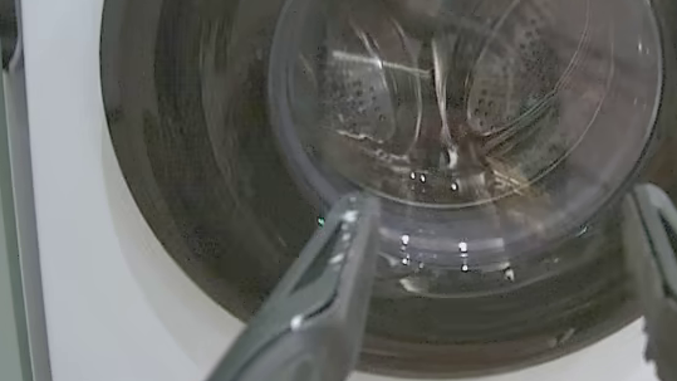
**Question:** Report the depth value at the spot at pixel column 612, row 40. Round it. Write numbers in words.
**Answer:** forty-three centimetres

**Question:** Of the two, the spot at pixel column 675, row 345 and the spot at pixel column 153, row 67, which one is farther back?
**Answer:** the spot at pixel column 153, row 67

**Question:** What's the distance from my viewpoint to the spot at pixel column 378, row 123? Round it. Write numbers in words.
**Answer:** forty-nine centimetres

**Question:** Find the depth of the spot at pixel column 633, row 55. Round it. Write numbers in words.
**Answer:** forty-three centimetres

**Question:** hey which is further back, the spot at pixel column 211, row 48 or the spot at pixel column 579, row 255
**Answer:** the spot at pixel column 579, row 255

